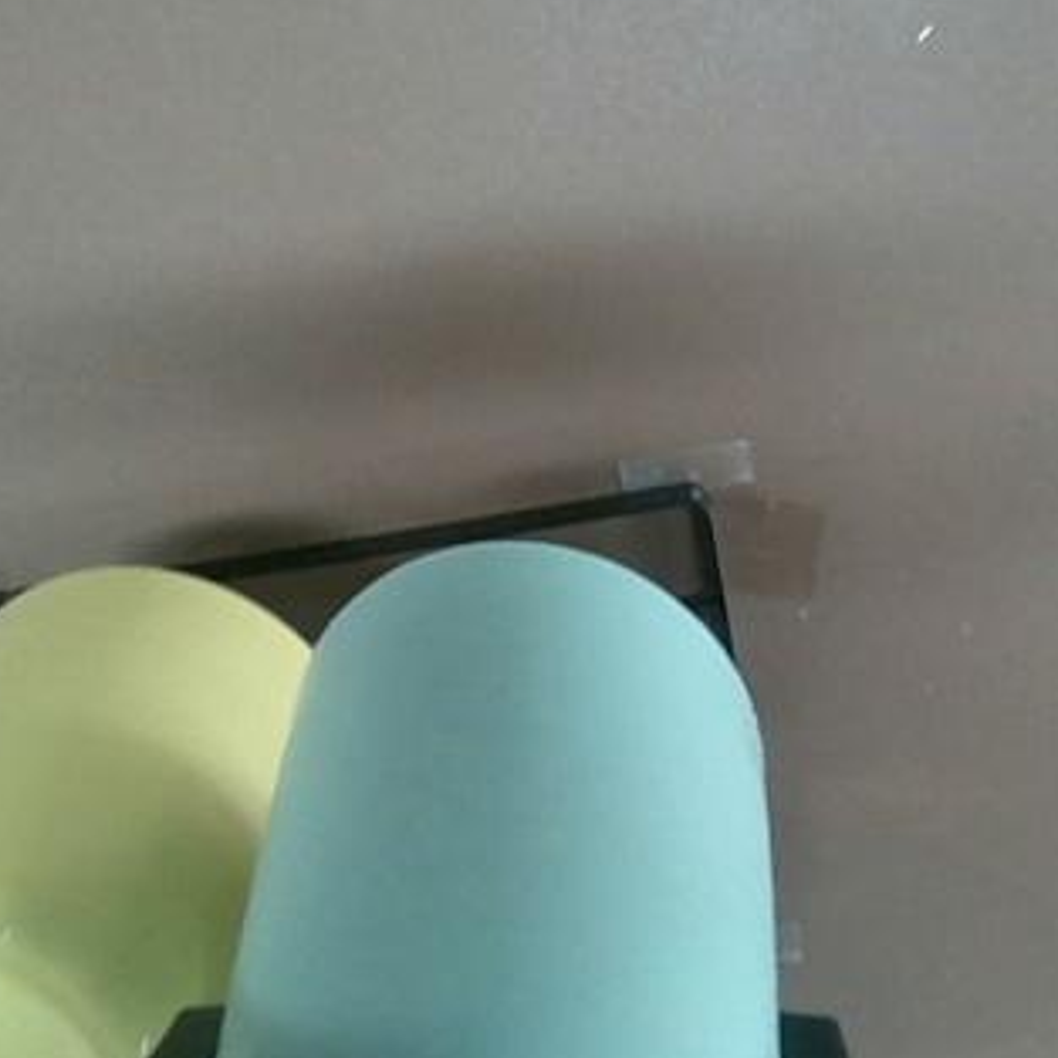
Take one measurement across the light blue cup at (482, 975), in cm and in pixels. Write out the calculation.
True size ≈ 5.7 cm
Edges: (234, 975), (775, 975)
Size in the image = 775 − 234 = 541 px
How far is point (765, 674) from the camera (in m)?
0.32
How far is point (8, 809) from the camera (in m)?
0.18
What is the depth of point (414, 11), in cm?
26.8
